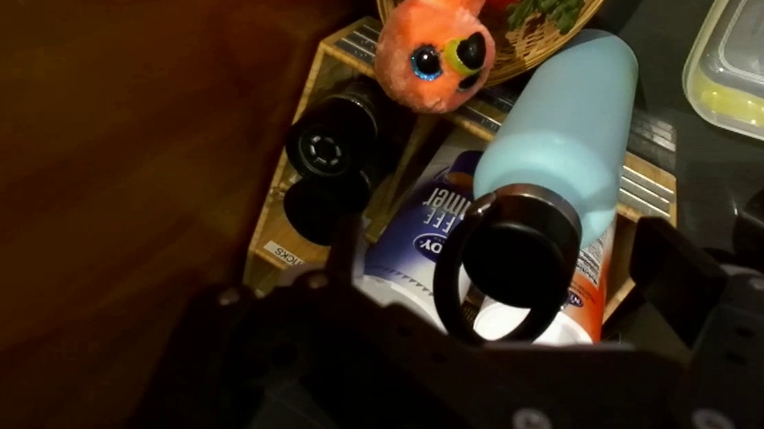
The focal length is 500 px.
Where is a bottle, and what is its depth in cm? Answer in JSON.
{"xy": [541, 214], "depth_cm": 20.9}
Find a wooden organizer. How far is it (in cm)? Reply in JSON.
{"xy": [279, 248], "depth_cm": 50.7}
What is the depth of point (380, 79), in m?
0.351
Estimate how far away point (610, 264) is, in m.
0.402
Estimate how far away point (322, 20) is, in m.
0.397
